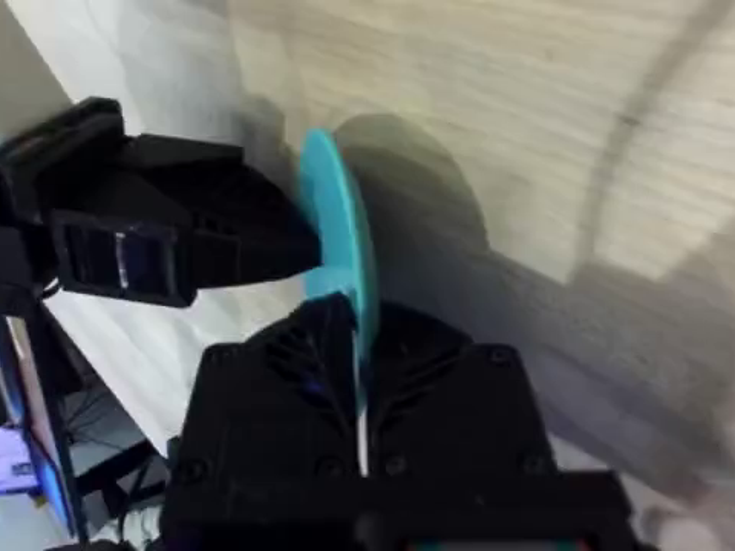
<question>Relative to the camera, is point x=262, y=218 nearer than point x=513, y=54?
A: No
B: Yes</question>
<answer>A</answer>
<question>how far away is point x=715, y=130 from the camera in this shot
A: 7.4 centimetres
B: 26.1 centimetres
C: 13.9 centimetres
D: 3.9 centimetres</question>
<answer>C</answer>
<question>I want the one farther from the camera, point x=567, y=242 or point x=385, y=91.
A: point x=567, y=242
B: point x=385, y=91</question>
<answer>B</answer>
